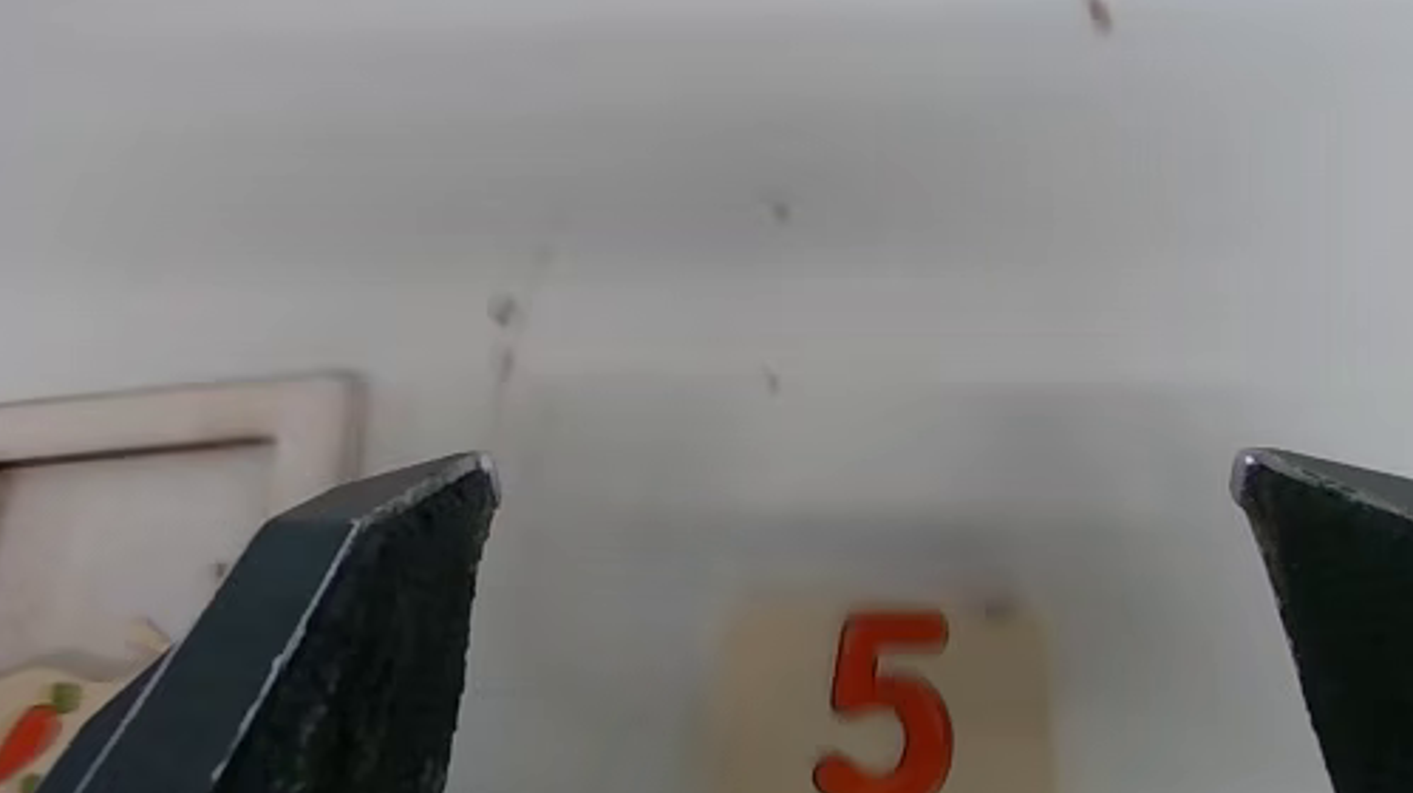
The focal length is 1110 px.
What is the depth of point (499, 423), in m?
0.144
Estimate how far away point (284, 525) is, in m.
0.074
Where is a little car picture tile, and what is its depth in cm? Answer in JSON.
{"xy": [876, 726], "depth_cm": 12.3}
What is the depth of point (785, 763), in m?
0.121
